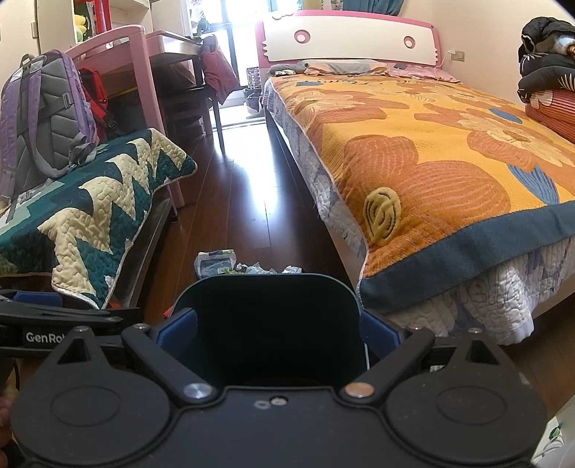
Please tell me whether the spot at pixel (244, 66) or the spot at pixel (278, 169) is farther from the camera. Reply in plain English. The spot at pixel (244, 66) lies farther out.
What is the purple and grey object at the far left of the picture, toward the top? A backpack
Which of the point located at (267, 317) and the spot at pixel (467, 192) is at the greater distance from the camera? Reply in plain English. The farther one is the point located at (267, 317).
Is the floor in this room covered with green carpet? No
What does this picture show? A bedroom with a dark wooden floor, a bed with an orange patterned cover on the right, a backpack on the left, and a black gripper in the foreground.
